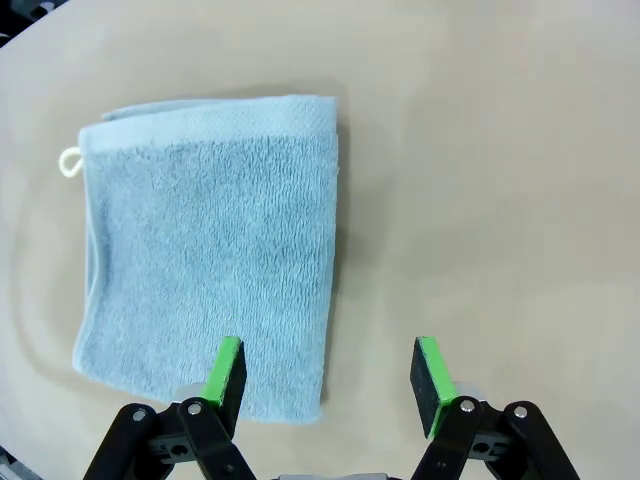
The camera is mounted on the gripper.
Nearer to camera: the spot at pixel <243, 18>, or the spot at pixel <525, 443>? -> The spot at pixel <525, 443>
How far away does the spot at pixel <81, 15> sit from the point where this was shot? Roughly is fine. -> Approx. 21 centimetres
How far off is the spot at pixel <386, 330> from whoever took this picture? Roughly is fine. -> Approx. 20 centimetres
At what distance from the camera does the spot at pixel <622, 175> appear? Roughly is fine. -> Approx. 15 centimetres
